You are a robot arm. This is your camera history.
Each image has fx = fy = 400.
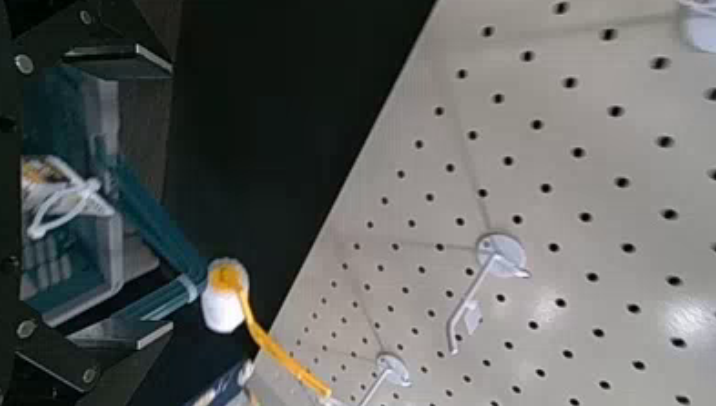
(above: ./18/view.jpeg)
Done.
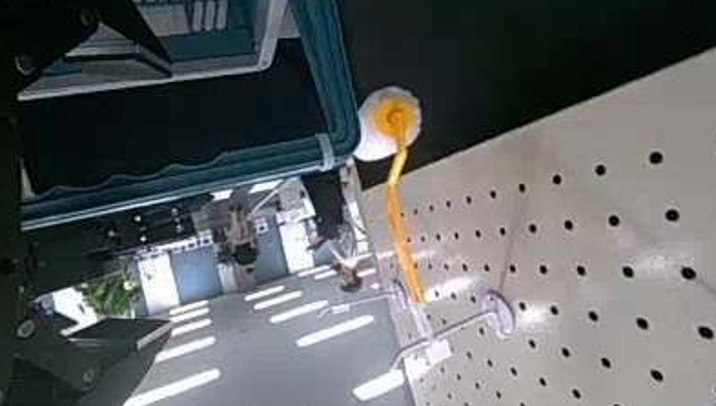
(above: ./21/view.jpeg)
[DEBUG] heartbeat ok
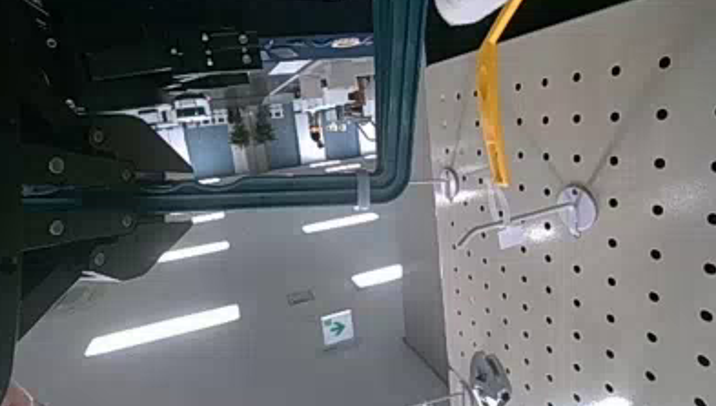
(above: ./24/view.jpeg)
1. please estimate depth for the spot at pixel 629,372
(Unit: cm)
Approximately 28 cm.
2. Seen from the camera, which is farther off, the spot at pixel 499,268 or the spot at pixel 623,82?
The spot at pixel 499,268 is the farther one.
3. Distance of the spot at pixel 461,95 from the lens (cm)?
Looks like 40 cm.
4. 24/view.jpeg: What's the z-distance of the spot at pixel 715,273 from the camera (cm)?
The depth is 22 cm.
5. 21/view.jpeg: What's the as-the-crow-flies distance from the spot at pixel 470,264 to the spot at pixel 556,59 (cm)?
roughly 17 cm
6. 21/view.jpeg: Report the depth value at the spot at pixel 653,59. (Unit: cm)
The spot at pixel 653,59 sits about 20 cm away.
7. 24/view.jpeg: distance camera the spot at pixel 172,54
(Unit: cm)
Depth: 23 cm.
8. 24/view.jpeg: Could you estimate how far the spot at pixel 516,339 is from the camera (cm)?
That's 39 cm.
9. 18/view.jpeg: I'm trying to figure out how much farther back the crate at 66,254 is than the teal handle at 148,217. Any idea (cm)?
Roughly 11 cm.
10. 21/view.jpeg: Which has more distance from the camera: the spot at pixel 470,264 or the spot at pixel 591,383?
The spot at pixel 470,264 is further away.
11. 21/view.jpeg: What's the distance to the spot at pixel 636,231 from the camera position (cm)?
It's roughly 21 cm from the lens.
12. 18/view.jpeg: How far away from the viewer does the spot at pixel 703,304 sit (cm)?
22 cm from the camera.
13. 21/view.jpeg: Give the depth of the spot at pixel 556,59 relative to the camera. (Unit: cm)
25 cm from the camera.
